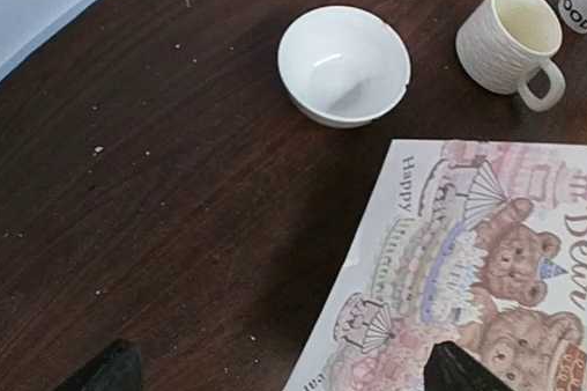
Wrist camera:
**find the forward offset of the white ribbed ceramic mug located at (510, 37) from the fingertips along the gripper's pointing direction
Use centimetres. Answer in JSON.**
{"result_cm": 27.6}

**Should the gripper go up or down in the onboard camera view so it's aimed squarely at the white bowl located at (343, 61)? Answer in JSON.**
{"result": "up"}

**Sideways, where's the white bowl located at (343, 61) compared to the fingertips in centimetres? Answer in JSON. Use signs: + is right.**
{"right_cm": 5.8}

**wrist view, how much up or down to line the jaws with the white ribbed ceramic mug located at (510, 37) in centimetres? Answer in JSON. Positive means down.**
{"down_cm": -6.8}

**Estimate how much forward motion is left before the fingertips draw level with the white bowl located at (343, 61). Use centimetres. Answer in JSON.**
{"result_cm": 32.0}

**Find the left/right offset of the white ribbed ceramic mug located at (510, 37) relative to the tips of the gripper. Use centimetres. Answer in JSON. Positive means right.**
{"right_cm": 21.5}

